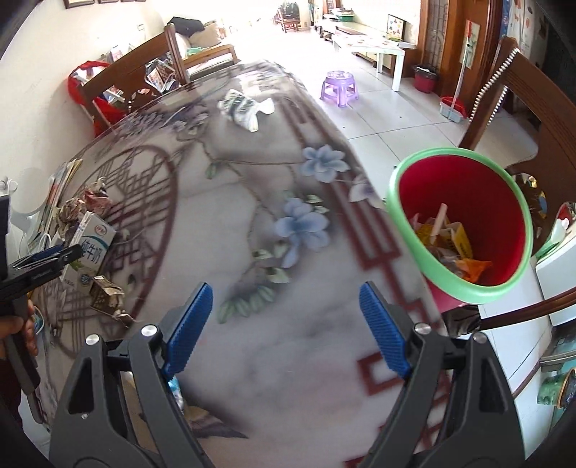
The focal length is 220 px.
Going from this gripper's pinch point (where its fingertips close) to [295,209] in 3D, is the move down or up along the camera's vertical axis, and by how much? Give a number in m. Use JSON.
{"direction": "up", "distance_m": 0.054}

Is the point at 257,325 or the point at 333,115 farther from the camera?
the point at 333,115

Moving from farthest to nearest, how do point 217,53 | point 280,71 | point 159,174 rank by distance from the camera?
point 217,53 > point 280,71 > point 159,174

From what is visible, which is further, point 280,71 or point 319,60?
point 319,60

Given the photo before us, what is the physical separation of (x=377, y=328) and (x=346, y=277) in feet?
0.340

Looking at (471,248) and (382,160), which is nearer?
(471,248)

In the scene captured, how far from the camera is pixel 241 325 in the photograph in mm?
185

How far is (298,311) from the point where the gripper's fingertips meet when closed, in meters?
0.068

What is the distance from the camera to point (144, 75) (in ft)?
1.726

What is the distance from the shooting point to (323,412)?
0.135 m

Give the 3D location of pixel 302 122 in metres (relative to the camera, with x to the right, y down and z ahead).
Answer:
(0.025, -0.155, 0.309)

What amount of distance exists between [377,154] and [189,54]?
221.0cm

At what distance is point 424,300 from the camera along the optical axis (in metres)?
0.164

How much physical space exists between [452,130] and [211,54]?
2.098 m

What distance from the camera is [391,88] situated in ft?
5.429

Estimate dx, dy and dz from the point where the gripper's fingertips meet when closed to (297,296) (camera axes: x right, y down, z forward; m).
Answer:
(0.009, 0.026, 0.061)

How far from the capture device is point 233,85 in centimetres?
42.5

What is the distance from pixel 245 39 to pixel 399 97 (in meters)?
3.557

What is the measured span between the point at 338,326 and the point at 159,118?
0.543 m

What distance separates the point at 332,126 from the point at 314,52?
10.004 feet

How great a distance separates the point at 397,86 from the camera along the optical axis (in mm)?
1582

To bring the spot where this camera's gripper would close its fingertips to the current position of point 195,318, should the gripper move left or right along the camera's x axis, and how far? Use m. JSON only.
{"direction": "left", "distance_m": 0.042}

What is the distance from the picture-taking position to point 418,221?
0.359 meters

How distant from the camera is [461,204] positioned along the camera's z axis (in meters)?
0.310

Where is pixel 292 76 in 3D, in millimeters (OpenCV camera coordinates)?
(15, -334, 414)

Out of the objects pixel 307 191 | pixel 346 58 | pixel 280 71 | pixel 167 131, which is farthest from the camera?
pixel 346 58

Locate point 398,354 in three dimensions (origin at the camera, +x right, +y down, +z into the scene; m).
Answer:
(0.042, 0.048, 0.065)
